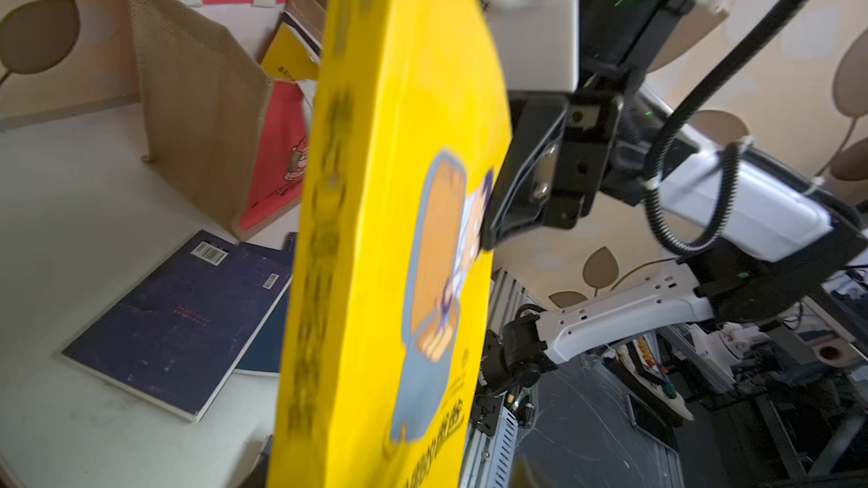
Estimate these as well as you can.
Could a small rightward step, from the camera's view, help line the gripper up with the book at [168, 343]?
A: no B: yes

A

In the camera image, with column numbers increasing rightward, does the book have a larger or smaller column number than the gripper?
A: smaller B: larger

A

